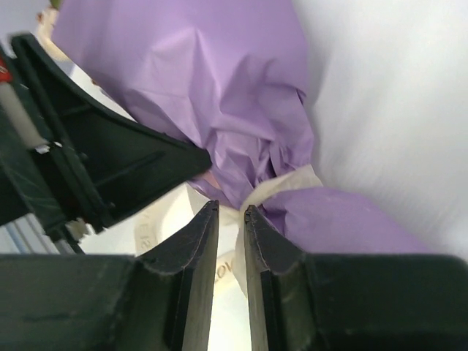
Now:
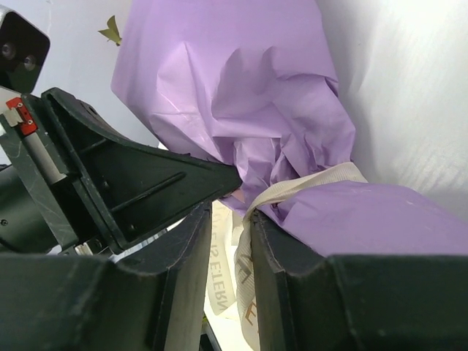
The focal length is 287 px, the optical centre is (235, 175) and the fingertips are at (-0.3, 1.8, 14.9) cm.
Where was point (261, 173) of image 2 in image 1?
[242, 167]
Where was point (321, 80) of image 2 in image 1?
[294, 90]
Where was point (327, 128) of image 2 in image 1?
[293, 132]
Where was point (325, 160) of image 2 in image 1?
[288, 159]
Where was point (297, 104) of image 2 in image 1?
[274, 108]
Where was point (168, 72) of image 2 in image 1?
[165, 52]
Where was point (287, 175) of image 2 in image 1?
[266, 172]
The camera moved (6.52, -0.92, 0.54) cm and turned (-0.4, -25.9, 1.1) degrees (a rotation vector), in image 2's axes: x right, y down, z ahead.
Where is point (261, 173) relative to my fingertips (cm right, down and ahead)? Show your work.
Match in image 1: (242, 167)
Lens distortion: small
With the camera's turn undone = (242, 167) rotated by (0.4, 25.9, -1.1) degrees = (383, 162)
Shift in x = 383 - 261 = 122 px
Pixels from centre = 383 - 235 = 148 px
Depth = (focal length * move right - pixels from centre * move ahead) / shift = (287 * 6.52 - 148 * 0.54) / 122 = (1871.24 - 79.92) / 122 = 1791.32 / 122 = 14.7 cm
Right of the camera = (x - centre x) * depth / focal length = (261 - 235) * 14.7 / 287 = 1.3 cm
Down from the camera = (y - centre y) * depth / focal length = (173 - 175) * 14.7 / 287 = -0.1 cm
From the fingertips = (right, down, depth) - fingertips = (1.3, -0.1, 14.7) - (-0.3, 1.8, 14.9) = (1.6, -1.9, -0.2) cm
Between the fingers? maybe
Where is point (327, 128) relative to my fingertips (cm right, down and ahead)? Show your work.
Match in image 1: (293, 132)
Lens distortion: small
With the camera's turn undone = (293, 132) rotated by (0.4, 25.9, -1.1) degrees = (453, 117)
Shift in x = 453 - 327 = 126 px
Pixels from centre = 453 - 235 = 218 px
Depth = (focal length * move right - pixels from centre * move ahead) / shift = (287 * 6.52 - 218 * 0.54) / 126 = (1871.24 - 117.72) / 126 = 1753.52 / 126 = 13.9 cm
Right of the camera = (x - centre x) * depth / focal length = (327 - 235) * 13.9 / 287 = 4.5 cm
Down from the camera = (y - centre y) * depth / focal length = (128 - 175) * 13.9 / 287 = -2.3 cm
From the fingertips = (right, down, depth) - fingertips = (4.5, -2.3, 13.9) - (-0.3, 1.8, 14.9) = (4.8, -4.1, -1.0) cm
Between the fingers? no
